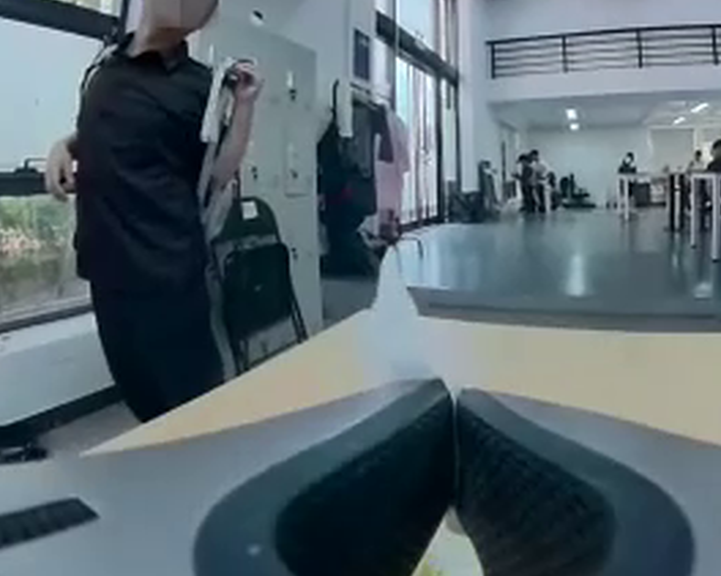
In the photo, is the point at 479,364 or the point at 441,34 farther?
the point at 441,34

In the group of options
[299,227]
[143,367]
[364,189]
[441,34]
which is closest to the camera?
[143,367]

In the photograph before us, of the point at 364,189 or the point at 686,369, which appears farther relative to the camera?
the point at 364,189

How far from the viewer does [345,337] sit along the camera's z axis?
0.741m

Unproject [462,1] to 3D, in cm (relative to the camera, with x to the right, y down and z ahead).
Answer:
(102.8, -318.3, 379.4)

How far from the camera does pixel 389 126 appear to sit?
312.2 cm

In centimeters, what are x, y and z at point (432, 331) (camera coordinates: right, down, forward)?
(12.4, 7.9, 73.1)

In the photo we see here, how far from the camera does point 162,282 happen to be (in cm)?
103.5

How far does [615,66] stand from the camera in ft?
11.012

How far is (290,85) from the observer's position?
214.1cm

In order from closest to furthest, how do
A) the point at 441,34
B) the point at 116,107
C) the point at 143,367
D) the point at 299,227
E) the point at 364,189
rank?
1. the point at 116,107
2. the point at 143,367
3. the point at 299,227
4. the point at 364,189
5. the point at 441,34

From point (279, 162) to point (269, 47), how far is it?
61.1 centimetres

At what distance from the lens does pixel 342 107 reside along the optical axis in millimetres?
2841

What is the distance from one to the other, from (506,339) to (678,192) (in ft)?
13.846

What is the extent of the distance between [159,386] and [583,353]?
1034mm

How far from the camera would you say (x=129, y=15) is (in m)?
1.851

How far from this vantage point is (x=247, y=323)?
6.345ft

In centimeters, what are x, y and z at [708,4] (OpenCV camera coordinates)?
(350.5, -282.4, 259.5)

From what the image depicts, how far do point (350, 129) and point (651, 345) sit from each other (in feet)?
8.922

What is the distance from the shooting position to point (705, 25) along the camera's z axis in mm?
2682

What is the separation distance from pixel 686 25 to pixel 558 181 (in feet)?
7.521

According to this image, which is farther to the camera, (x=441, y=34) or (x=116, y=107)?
(x=441, y=34)

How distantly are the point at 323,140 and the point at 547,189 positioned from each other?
2.729 m
